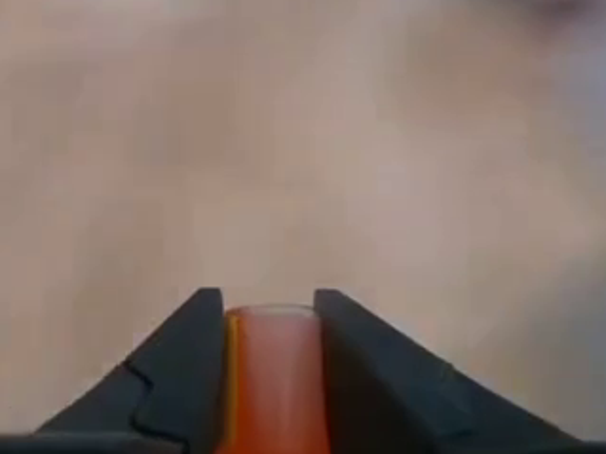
distant one of the spot at <316, 388>, the spot at <546, 316>: the spot at <546, 316>
the spot at <380, 177> range from camera: 23.5 centimeters
depth reading for the spot at <451, 422>: 6.4 centimeters
